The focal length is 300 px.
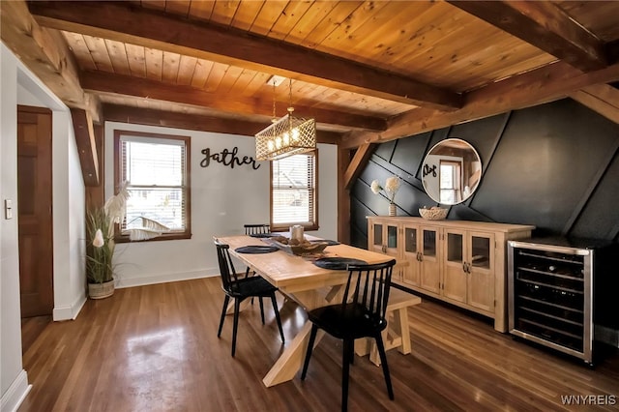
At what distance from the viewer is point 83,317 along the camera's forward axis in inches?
125

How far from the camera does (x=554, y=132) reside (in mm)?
2914

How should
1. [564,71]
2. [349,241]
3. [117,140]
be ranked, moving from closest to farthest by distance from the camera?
[564,71] < [117,140] < [349,241]

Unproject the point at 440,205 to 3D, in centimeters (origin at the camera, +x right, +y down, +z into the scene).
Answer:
(179, -1, 408)

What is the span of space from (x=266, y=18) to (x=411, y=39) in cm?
108

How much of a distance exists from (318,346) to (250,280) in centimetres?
87

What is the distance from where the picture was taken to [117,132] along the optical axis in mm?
4109

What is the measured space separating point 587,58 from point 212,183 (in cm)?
444

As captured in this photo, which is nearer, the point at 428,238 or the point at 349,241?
the point at 428,238

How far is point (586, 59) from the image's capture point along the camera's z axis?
7.11 ft

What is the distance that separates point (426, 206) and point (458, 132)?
1.08 meters

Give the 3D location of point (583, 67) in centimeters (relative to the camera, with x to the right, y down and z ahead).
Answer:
(210, -106, 229)

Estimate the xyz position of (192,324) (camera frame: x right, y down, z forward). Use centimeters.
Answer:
(-119, 121, 305)

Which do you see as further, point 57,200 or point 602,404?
point 57,200

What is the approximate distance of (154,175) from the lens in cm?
438

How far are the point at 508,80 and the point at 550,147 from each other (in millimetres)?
779

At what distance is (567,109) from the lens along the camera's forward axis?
2832 mm

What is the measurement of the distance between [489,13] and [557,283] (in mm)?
2216

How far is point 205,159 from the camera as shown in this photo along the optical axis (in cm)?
466

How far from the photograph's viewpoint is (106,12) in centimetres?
180

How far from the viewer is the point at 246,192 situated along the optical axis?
16.4 feet

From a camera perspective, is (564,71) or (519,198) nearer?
(564,71)

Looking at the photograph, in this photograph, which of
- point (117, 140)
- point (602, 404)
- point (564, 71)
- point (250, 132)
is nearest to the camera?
point (602, 404)
